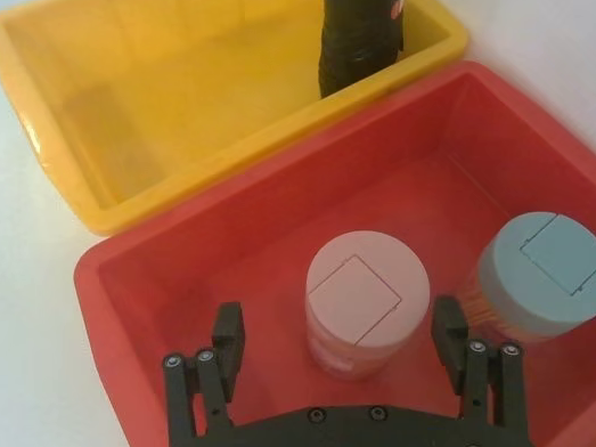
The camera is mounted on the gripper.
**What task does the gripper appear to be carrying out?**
The gripper appears to be positioning itself to grasp a lidded container from a bin.

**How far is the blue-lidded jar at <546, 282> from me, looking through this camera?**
7 in

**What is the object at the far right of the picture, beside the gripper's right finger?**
It is a cylindrical container with a pale blue lid.

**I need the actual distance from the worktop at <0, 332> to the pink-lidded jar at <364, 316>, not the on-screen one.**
8 in

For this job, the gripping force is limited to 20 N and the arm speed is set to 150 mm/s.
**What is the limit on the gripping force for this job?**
20 N

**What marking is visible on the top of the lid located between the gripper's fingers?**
Two roughly parallel lines with a crossing line

